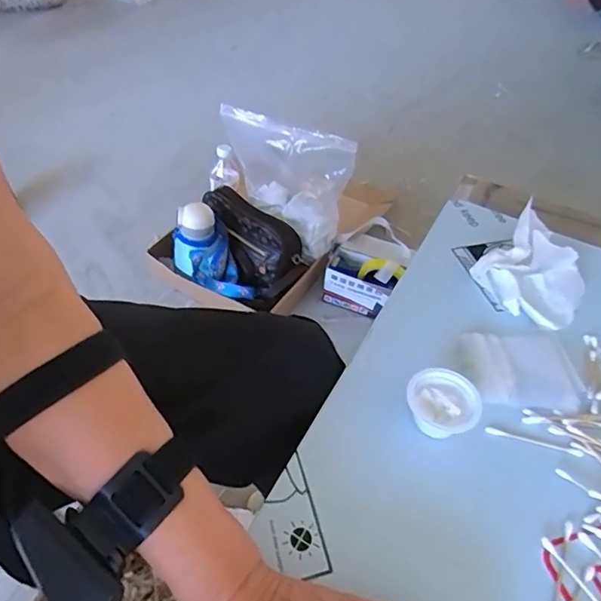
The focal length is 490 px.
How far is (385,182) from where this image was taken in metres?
1.542

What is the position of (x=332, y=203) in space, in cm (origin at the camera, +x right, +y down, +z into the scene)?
(6.7, -20.8, 104.3)

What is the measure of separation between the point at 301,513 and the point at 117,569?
124 millimetres

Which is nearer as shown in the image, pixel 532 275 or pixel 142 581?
pixel 532 275

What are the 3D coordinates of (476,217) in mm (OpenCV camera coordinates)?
(206, -98, 579)

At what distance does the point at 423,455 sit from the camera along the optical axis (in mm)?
377

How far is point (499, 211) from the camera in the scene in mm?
585

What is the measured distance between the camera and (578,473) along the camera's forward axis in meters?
0.371

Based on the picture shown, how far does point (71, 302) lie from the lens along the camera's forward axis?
11.08 inches

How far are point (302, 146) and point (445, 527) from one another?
734mm

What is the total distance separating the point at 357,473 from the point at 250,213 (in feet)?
2.433

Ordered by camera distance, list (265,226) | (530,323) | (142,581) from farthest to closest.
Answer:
1. (265,226)
2. (142,581)
3. (530,323)

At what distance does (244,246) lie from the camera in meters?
1.034

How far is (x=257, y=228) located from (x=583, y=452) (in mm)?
742

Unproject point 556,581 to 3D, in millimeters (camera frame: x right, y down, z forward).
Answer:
(163, 179, 325)

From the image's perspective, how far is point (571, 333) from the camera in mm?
454

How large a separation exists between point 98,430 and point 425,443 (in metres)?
0.237

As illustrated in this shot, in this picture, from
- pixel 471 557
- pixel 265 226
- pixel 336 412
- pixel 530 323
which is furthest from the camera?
pixel 265 226

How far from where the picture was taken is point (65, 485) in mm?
278

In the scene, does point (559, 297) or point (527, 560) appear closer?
point (527, 560)

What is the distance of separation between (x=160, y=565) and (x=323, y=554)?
0.368 ft

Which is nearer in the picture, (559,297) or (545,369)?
(545,369)

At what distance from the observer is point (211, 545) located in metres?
0.270
